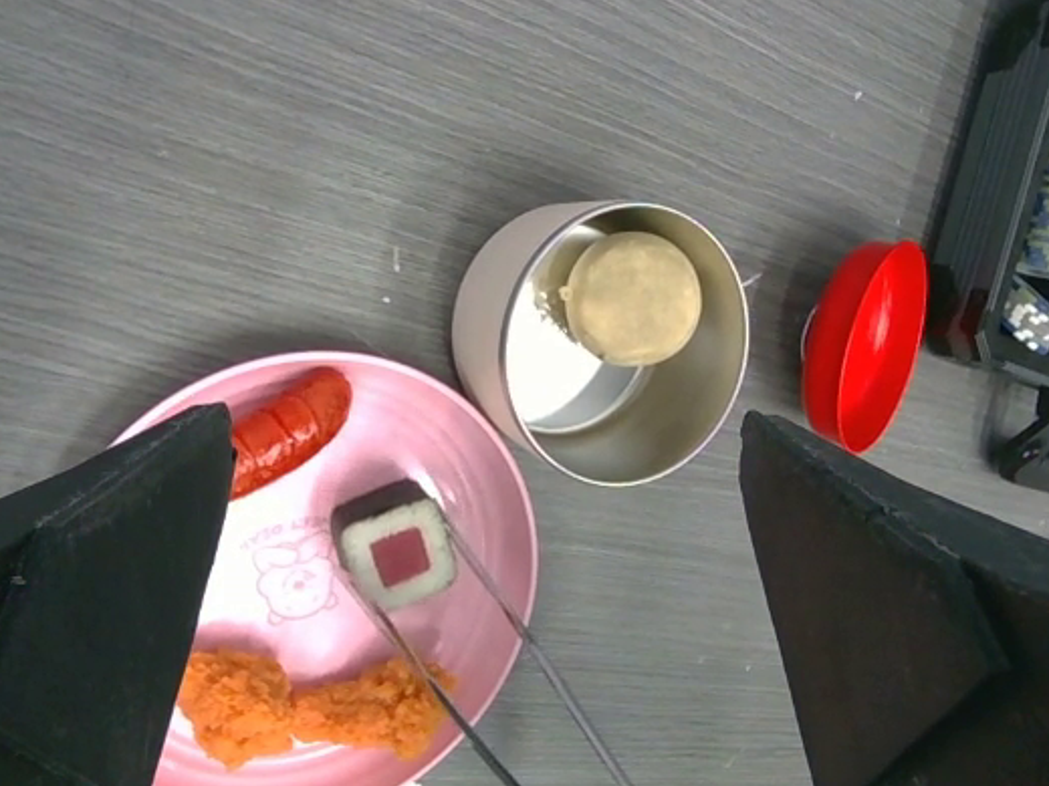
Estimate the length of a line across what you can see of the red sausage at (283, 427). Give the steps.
Actual size ≈ 3.0 cm
Edges: (265, 395), (304, 463)
Apparent size = √((304 - 265)² + (463 - 395)²) = 78 px
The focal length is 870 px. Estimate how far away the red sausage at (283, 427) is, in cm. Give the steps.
Distance = focal length · actual size / apparent size = 870 · 3.0 / 78 = 33.5 cm
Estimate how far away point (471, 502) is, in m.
0.387
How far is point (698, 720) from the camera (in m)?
0.472
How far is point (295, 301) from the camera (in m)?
0.355
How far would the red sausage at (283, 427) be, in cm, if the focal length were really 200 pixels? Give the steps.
Distance = focal length · actual size / apparent size = 200 · 3.0 / 78 = 7.7 cm
